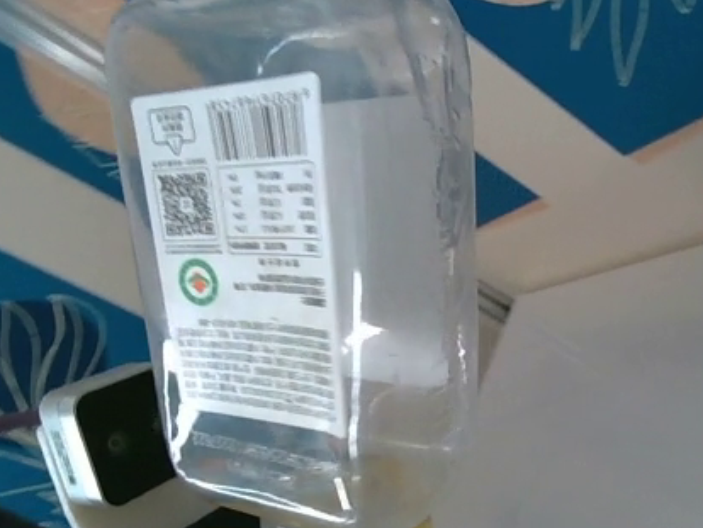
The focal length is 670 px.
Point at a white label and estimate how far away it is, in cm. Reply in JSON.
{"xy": [233, 162], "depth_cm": 15.9}
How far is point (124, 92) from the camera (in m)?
0.168
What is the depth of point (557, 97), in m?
0.543
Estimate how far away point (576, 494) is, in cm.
62.6
